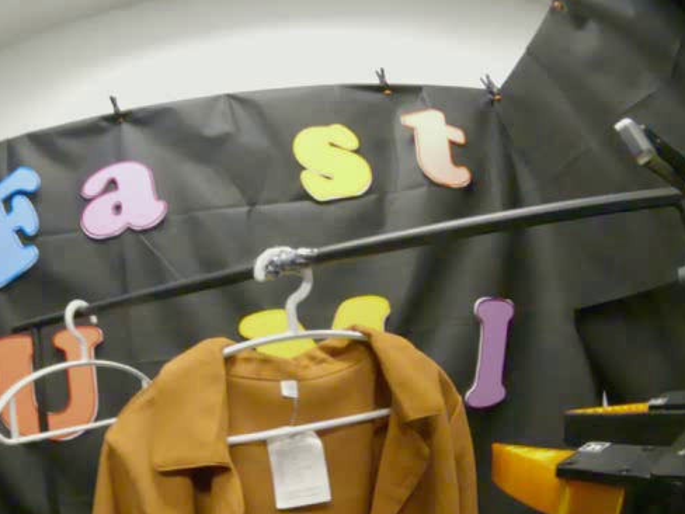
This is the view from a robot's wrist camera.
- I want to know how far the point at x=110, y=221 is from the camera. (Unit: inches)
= 39.2
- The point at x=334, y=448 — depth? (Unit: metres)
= 0.404
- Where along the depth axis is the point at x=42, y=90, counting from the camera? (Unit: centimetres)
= 152.9
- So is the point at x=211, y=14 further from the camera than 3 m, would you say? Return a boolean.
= False
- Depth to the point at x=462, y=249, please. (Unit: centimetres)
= 114.1
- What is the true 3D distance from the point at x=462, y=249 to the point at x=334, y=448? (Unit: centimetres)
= 83.5
